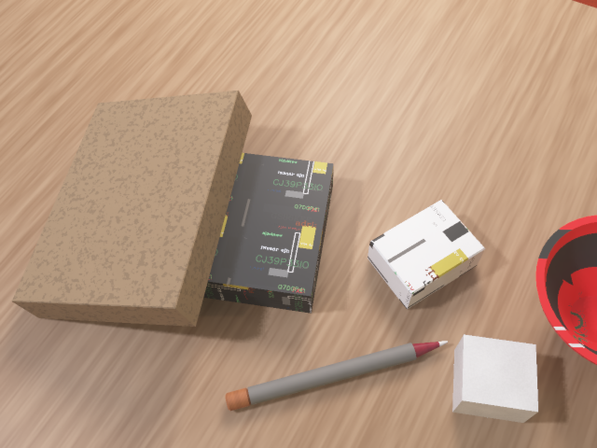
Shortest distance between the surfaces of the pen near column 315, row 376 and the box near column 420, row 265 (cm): 2.1
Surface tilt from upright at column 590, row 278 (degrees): 39
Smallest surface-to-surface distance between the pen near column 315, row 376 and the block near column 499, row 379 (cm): 0.5
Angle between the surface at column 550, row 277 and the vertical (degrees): 32
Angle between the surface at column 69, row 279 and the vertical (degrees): 75
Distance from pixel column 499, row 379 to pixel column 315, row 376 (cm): 9.1
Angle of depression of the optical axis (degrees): 60
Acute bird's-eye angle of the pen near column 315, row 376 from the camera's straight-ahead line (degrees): 78
